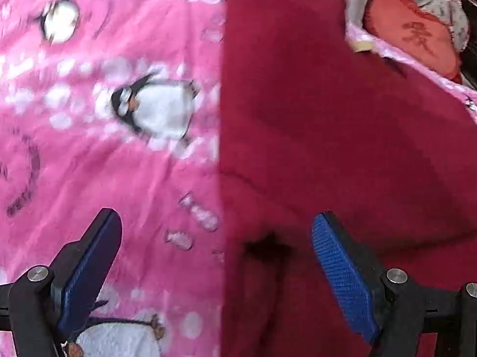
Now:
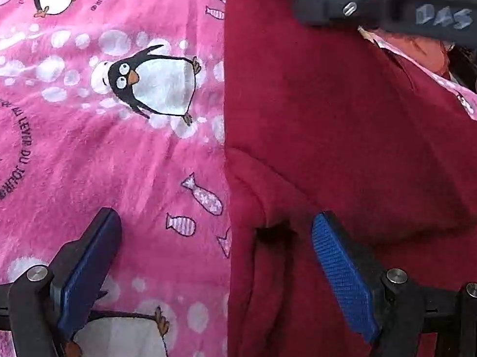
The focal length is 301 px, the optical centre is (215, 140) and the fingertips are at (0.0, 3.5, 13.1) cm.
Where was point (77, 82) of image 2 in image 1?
[82, 109]
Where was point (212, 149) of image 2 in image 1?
[208, 169]
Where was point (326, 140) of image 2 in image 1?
[322, 155]
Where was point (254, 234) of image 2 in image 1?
[244, 249]
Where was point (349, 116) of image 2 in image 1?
[346, 130]
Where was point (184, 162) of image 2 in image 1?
[181, 182]
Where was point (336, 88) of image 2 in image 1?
[328, 107]
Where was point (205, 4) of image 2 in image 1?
[202, 27]
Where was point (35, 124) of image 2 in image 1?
[43, 149]
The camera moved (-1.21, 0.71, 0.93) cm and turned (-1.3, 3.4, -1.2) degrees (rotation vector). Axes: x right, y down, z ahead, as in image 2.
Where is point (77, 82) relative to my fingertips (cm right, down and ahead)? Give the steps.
In image 1: (82, 109)
Lens distortion: too large to triangulate
Depth ≈ 14.8 cm
Right of the camera ≈ -7.4 cm
Down from the camera ≈ -3.1 cm
From the fingertips = (right, down, depth) - fingertips = (-7.4, -3.1, 14.8) - (0.0, 3.5, 13.1) = (-7.4, -6.6, 1.7) cm
Between the fingers? no
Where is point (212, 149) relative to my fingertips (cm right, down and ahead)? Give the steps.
In image 1: (208, 169)
Lens distortion: small
Without the rotation = (208, 169) rotated by (1.3, -3.4, 1.2) degrees = (190, 162)
Shift in x = 190 - 212 = -22 px
Pixels from centre = 190 - 215 = -25 px
Depth = (focal length · move right - pixels from centre · move ahead) / shift = (301 · (-1.21) - (-25) · 0.93) / (-22) = (-364.21 - (-23.25)) / (-22) = -340.96 / (-22) = 15.5 cm
Right of the camera = (x - centre x) · depth / focal length = (212 - 215) · 15.5 / 301 = -0.2 cm
Down from the camera = (y - centre y) · depth / focal length = (149 - 140) · 15.5 / 301 = 0.5 cm
From the fingertips = (right, down, depth) - fingertips = (-0.2, 0.5, 15.5) - (0.0, 3.5, 13.1) = (-0.2, -3.0, 2.4) cm
Between the fingers? no
